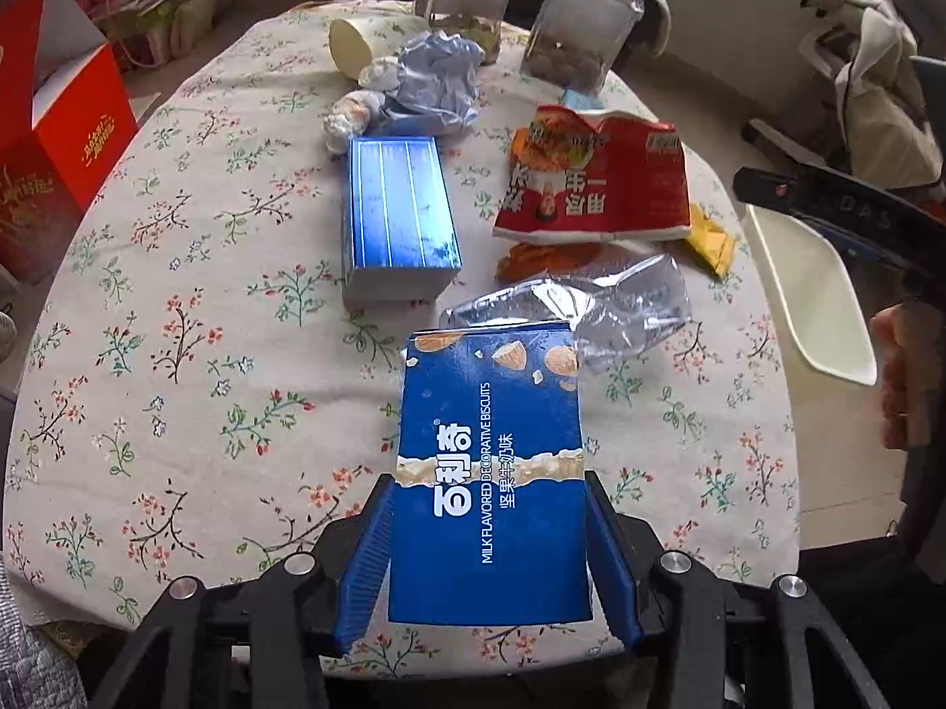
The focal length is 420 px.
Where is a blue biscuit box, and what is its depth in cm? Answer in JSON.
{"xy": [490, 476], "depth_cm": 11.5}
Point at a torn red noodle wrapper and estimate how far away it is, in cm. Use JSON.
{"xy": [598, 180], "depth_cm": 25.1}
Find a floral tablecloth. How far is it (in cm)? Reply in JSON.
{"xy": [181, 355], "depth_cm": 20.7}
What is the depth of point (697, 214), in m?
0.341
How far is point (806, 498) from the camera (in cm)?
63.1
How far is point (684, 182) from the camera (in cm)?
25.3
